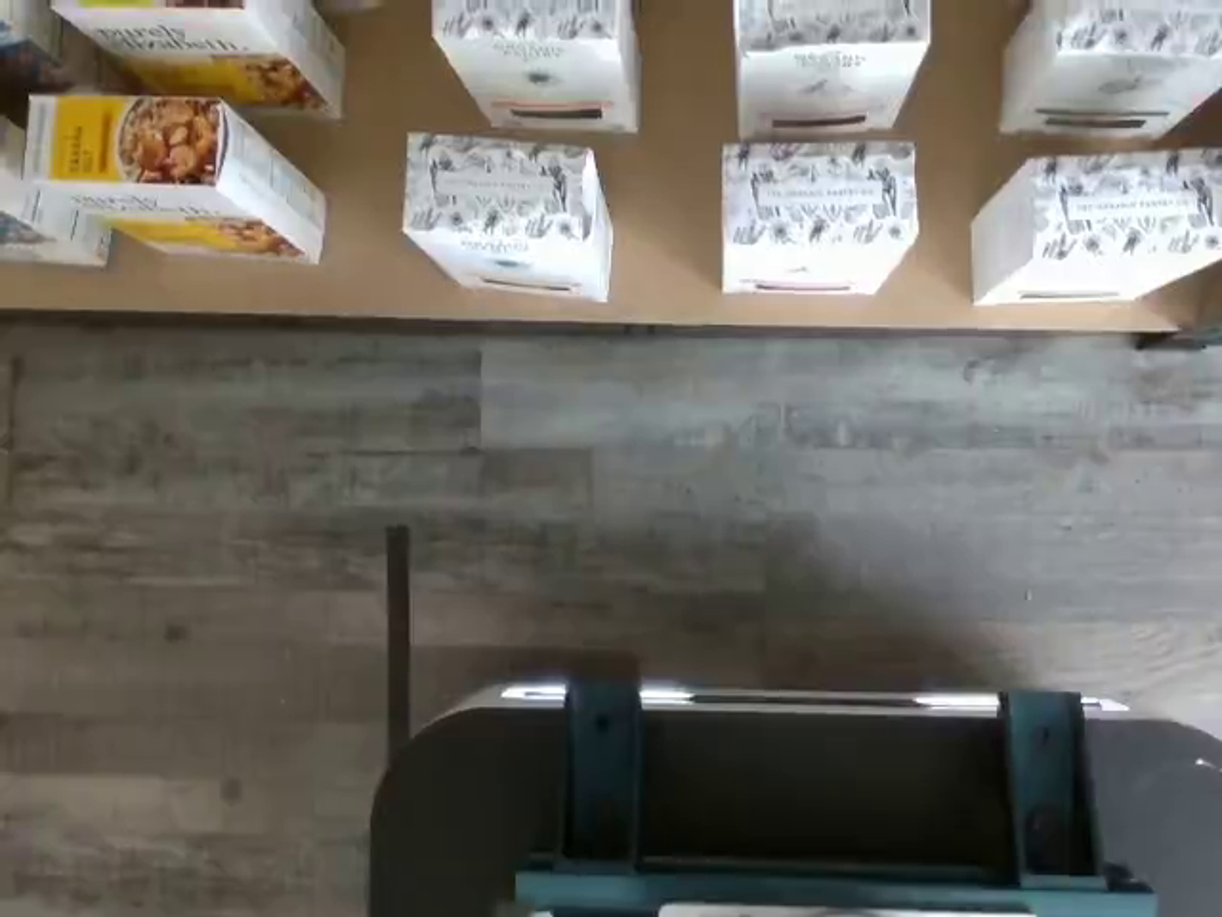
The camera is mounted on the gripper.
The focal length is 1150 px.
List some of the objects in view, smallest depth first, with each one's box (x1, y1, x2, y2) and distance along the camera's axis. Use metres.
1. white patterned box: [972, 149, 1222, 306], 0.714 m
2. white patterned box: [724, 143, 918, 294], 0.734 m
3. white patterned box: [403, 134, 613, 302], 0.748 m
4. yellow and white granola box: [25, 96, 327, 264], 0.750 m
5. white patterned box: [1001, 0, 1222, 138], 0.761 m
6. white patterned box: [735, 0, 932, 139], 0.776 m
7. white patterned box: [433, 0, 640, 132], 0.803 m
8. yellow and white granola box: [53, 0, 346, 117], 0.824 m
9. white patterned box: [0, 118, 111, 267], 0.855 m

